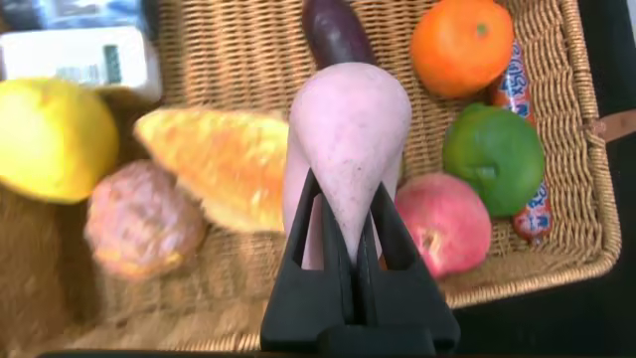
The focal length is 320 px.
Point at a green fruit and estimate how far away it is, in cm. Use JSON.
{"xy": [493, 149], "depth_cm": 21.8}
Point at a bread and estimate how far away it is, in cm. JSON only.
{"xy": [220, 148], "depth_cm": 19.2}
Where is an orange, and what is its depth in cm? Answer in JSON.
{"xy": [462, 38], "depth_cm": 22.5}
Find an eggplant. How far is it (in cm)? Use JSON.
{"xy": [336, 38], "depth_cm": 22.6}
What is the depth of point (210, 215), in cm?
20.7
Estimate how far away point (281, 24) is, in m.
0.26
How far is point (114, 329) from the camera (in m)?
0.22
